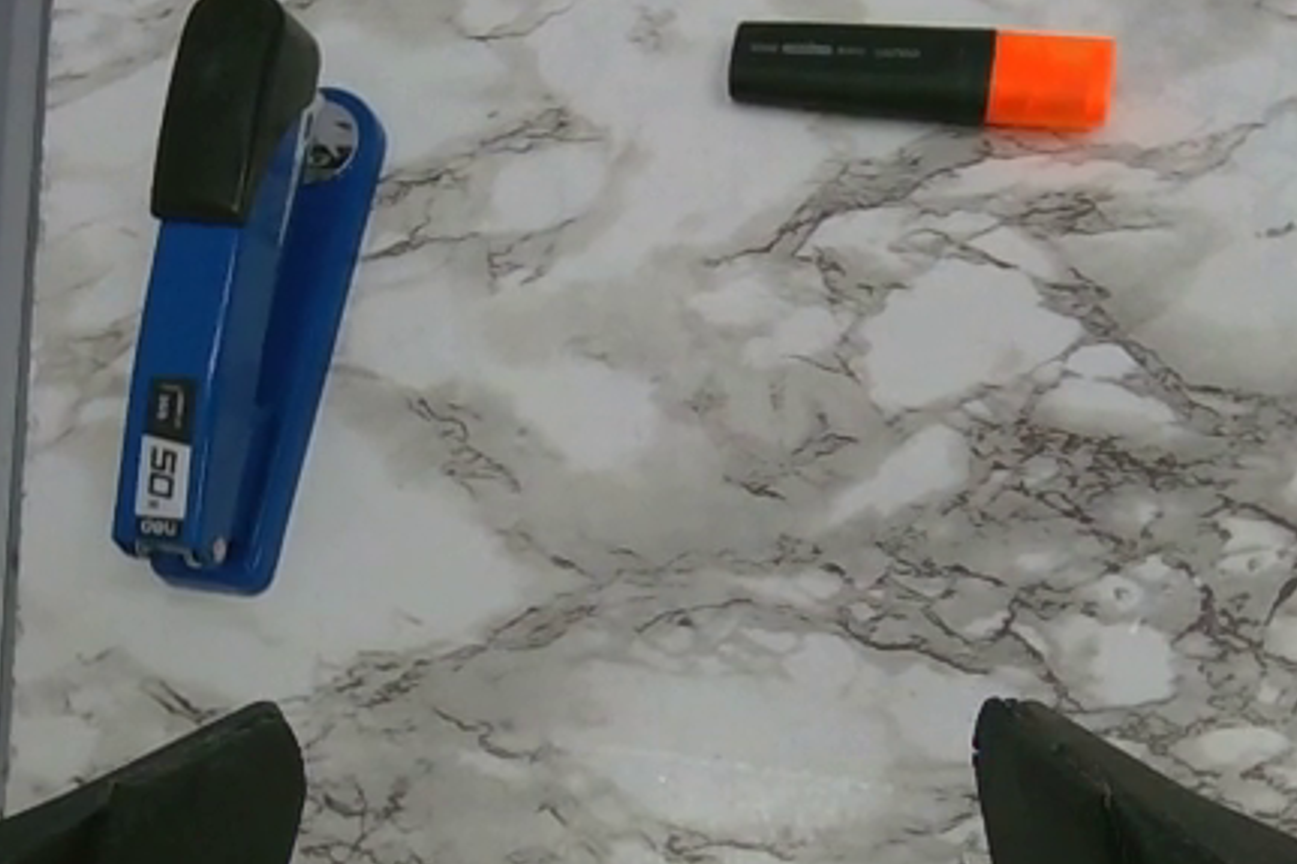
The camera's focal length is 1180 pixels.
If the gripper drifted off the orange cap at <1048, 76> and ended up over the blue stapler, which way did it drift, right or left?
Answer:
left
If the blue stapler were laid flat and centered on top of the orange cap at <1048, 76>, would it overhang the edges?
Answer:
yes
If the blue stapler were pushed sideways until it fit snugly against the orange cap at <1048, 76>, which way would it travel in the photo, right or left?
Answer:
right
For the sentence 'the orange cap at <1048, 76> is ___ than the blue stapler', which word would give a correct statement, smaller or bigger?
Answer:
smaller
